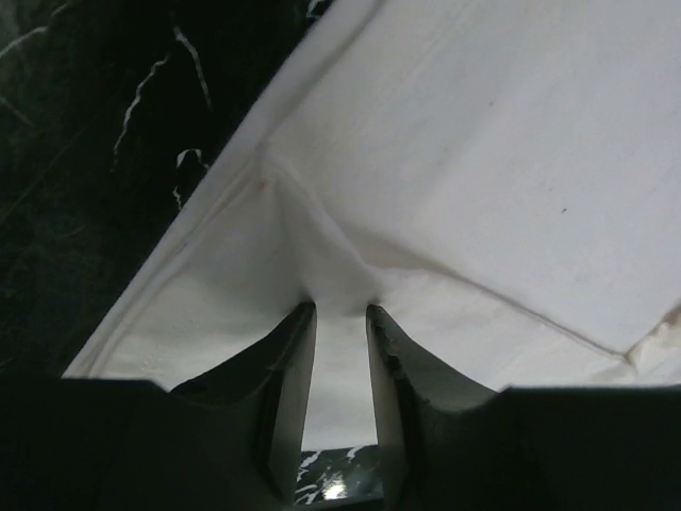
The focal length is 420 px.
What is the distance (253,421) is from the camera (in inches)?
2.37

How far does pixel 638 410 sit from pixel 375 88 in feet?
0.30

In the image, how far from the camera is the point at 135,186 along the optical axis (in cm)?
9.8

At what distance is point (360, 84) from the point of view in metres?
0.10

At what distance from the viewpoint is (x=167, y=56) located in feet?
0.27

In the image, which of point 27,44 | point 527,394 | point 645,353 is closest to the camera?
point 527,394

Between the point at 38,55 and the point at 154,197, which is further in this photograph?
the point at 154,197

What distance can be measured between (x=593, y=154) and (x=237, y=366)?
148 millimetres

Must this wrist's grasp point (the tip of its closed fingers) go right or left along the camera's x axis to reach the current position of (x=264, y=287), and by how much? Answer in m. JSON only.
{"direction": "left", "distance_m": 0.023}

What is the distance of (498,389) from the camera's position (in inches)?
10.61

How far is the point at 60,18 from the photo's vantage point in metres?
0.07

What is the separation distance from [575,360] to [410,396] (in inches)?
10.76

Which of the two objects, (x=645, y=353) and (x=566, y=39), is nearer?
(x=566, y=39)

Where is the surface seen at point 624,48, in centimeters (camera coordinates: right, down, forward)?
(8.7, -6.5, 12.6)

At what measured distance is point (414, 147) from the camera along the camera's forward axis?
12.0 cm

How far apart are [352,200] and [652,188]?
152mm

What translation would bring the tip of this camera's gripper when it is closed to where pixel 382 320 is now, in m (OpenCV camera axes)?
(0.014, -0.001, -0.028)

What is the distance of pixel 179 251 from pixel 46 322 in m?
0.04

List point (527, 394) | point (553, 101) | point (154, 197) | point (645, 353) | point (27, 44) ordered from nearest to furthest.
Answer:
point (527, 394) < point (27, 44) < point (154, 197) < point (553, 101) < point (645, 353)

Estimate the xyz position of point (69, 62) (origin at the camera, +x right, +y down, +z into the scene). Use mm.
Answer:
(-51, -37, 77)

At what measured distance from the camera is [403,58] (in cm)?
10.1

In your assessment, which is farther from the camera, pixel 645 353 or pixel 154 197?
pixel 645 353

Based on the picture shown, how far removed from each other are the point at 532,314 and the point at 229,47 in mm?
197

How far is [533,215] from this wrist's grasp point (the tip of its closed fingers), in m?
0.09

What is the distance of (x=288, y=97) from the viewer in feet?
0.32

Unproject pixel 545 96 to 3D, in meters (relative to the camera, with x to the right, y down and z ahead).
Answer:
(0.062, -0.050, 0.126)

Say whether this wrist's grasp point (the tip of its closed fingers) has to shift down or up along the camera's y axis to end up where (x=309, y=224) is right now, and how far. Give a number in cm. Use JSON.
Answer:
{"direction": "up", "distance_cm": 3.0}
